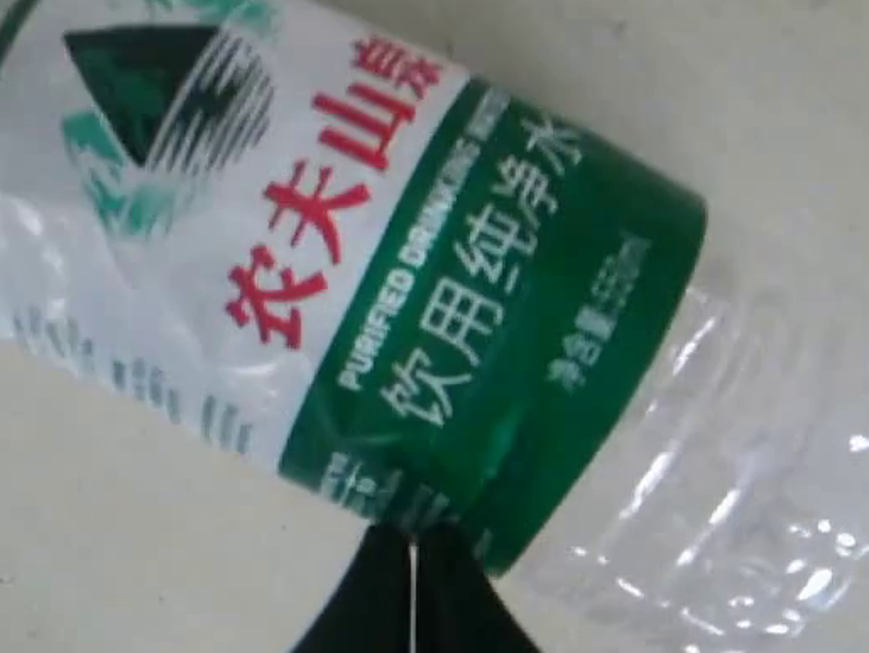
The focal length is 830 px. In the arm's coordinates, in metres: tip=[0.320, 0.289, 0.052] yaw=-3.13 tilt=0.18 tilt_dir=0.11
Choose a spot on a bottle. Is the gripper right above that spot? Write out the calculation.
Bottle: at (239, 207)
Spot straight below the gripper: (466, 434)
Offset right in the picture ≈ -0.027 m
Offset up in the picture ≈ 0.051 m
Picture right, in the arm's axes = (cos(yaw), sin(yaw)) = (cos(-3.13), sin(-3.13)) = (-1.000, -0.012)
Picture up, in the arm's axes = (-sin(yaw), cos(yaw)) = (0.012, -1.000)
Move = offset right × picture right + offset up × picture up = -0.027 × (-1.000, -0.012) + 0.051 × (0.012, -1.000) = (0.028, -0.051) m
Goal = tip + move = (0.320, 0.289) + (0.028, -0.051) = (0.348, 0.238) m
Length of the move = √(0.028² + (-0.051)²) = 0.058 m
Lined up (within 0.02 m)? 0.058 ≥ 0.02, so no
